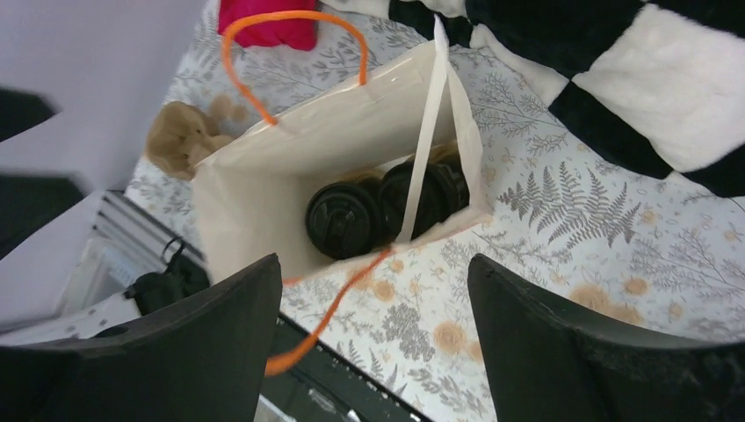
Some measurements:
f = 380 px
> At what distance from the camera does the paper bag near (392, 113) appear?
0.336 m
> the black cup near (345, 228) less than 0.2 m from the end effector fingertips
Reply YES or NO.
NO
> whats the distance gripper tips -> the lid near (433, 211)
0.241 m
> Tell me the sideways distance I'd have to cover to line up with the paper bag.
0.015 m to the right
